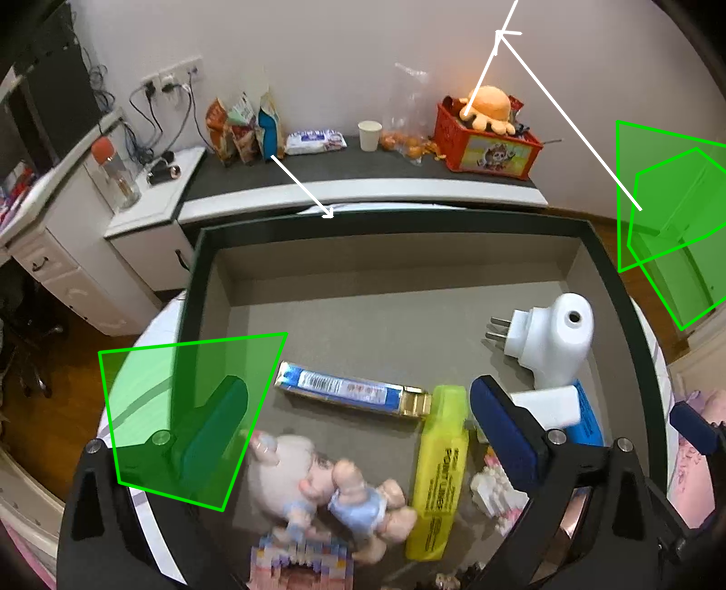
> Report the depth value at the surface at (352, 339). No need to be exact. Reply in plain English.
From the lens, the surface at (352, 339) is about 17 centimetres away.
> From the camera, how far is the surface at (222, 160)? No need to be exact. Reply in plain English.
The surface at (222, 160) is at a depth of 78 centimetres.
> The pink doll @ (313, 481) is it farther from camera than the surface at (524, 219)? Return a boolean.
false
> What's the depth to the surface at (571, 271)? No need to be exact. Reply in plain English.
The picture puts the surface at (571, 271) at a depth of 19 centimetres.
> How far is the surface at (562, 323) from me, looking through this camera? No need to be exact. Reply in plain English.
The range from the camera to the surface at (562, 323) is 12 centimetres.
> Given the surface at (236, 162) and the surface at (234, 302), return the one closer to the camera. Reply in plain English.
In the depth comparison of the surface at (236, 162) and the surface at (234, 302), the closer one is the surface at (234, 302).
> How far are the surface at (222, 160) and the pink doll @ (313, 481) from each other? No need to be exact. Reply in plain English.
The real-world distance between the surface at (222, 160) and the pink doll @ (313, 481) is approximately 98 centimetres.
